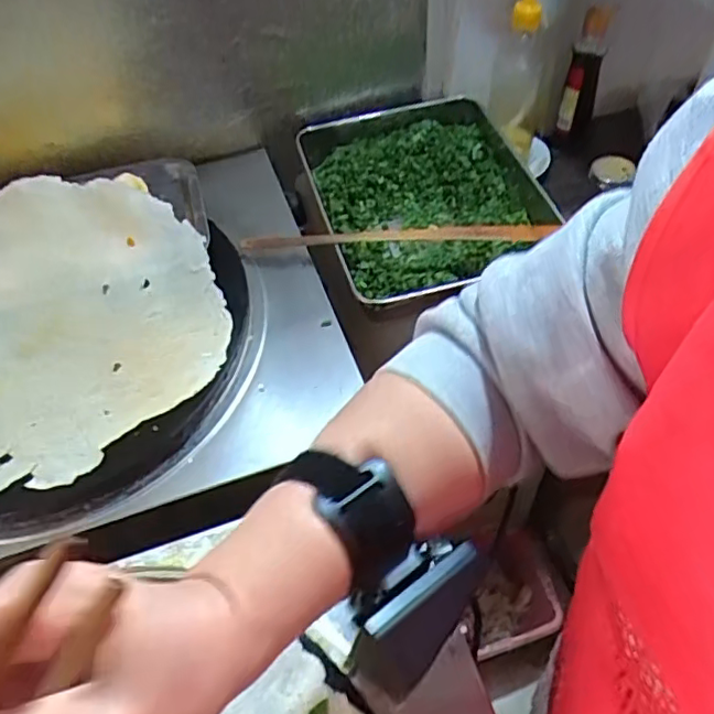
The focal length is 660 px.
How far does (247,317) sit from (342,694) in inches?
13.38

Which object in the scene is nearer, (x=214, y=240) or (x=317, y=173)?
(x=214, y=240)

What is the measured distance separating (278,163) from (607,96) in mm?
430

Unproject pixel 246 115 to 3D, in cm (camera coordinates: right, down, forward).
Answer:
(-12.4, -27.2, 73.8)

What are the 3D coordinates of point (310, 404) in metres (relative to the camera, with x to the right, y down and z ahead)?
(-0.042, 0.043, 0.591)

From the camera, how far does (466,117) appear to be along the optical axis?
813 mm

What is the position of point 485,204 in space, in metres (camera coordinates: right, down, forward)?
(0.148, -0.176, 0.759)

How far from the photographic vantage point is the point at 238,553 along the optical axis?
0.26 meters

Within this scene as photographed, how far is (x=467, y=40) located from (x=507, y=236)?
0.842ft

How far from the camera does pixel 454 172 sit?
2.547 feet

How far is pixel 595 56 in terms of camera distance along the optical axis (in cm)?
80.1

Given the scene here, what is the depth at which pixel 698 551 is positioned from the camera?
20.8 cm

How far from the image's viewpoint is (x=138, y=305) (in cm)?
62.3

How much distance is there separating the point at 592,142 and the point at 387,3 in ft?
1.11

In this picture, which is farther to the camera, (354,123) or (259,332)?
(354,123)

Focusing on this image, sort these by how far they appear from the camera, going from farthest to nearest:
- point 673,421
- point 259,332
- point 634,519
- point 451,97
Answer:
point 451,97 → point 259,332 → point 634,519 → point 673,421

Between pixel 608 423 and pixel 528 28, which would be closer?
pixel 608 423

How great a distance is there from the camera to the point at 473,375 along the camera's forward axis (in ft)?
1.00

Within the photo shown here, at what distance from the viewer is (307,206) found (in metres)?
0.80

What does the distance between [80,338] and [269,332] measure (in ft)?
0.56

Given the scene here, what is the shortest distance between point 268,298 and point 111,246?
16.1 cm

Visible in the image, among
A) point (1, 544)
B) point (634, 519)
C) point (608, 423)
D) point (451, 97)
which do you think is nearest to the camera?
point (634, 519)

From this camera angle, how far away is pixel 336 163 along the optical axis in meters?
0.76
